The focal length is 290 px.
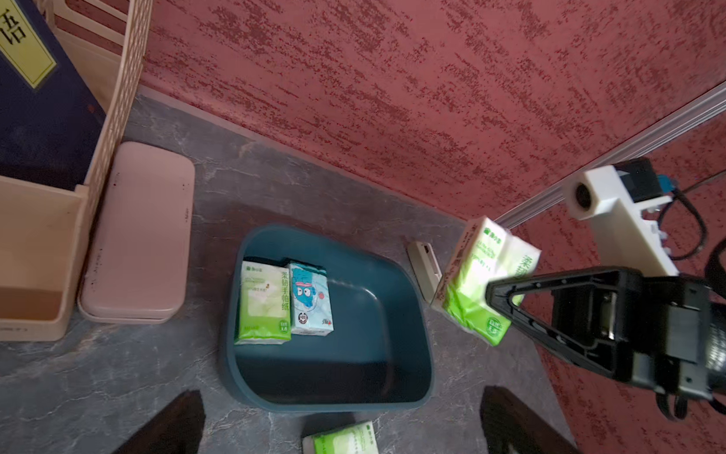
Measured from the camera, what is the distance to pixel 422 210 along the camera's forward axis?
0.660 metres

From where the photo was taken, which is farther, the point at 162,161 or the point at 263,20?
the point at 263,20

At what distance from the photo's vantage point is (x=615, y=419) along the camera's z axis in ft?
2.053

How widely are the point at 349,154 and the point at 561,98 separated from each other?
0.383 metres

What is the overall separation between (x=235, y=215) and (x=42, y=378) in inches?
8.18

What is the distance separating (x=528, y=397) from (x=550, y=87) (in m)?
0.529

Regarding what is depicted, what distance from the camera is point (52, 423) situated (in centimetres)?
17.8

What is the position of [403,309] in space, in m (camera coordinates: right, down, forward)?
(0.053, 0.105, 0.402)

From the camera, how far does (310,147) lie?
521mm

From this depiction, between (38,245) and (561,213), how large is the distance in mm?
936

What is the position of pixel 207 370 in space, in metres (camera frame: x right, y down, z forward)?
(-0.140, 0.121, 0.251)

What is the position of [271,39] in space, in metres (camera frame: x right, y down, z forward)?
(-0.116, -0.219, 0.369)

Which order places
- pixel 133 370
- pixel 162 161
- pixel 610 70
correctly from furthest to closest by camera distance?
pixel 610 70 → pixel 162 161 → pixel 133 370

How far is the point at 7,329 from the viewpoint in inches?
6.47

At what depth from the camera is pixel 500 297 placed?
0.721 feet

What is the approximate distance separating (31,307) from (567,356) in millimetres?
368

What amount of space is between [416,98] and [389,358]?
37.1 cm

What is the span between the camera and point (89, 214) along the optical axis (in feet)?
0.681

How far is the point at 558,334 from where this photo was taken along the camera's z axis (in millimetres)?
202

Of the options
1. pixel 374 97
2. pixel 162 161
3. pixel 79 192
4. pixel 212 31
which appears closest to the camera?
pixel 79 192

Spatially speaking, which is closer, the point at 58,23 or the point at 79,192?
the point at 79,192

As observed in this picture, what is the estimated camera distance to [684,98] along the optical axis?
24.36 inches
